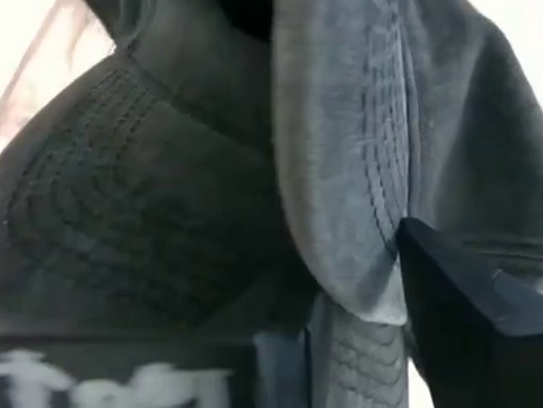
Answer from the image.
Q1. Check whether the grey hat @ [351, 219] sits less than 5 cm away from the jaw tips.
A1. yes

